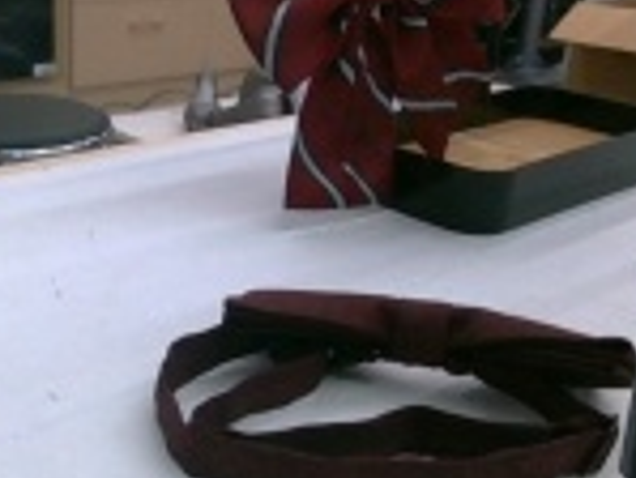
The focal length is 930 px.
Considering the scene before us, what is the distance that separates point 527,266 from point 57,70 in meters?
2.683

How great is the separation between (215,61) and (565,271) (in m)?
3.019

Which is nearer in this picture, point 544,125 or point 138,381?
point 138,381

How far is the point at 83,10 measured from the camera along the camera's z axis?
111.62 inches

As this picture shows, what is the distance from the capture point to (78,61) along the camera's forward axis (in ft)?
9.475

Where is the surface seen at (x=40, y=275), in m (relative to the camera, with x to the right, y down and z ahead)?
(-0.105, 0.014, 0.339)

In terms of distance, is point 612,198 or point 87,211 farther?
point 612,198

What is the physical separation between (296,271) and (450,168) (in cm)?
9.4

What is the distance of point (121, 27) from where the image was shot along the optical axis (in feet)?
9.740

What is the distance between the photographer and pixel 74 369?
0.908 ft

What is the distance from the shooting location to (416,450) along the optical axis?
0.247 metres

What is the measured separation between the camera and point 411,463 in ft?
0.756

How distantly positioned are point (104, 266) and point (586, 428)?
18.5 centimetres

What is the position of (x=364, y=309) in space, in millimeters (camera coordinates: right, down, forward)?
(13, 21, 283)

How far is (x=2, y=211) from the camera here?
39.4 cm

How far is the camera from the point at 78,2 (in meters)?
2.818

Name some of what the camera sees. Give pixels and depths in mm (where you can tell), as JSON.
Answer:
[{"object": "black tray", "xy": [544, 155]}, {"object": "striped maroon bow", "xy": [377, 40], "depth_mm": 414}, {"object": "dark maroon bow tie", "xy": [390, 390]}]
